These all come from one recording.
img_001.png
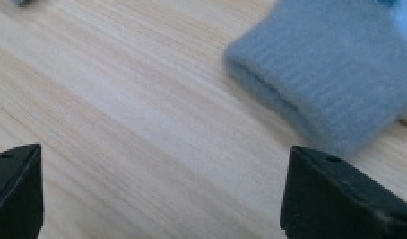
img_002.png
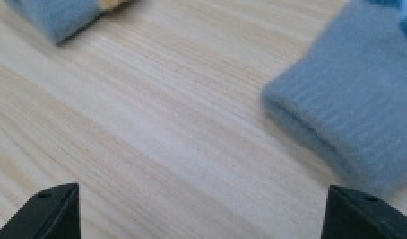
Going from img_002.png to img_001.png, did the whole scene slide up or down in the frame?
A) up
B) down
A
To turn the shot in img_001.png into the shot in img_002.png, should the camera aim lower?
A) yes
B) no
B
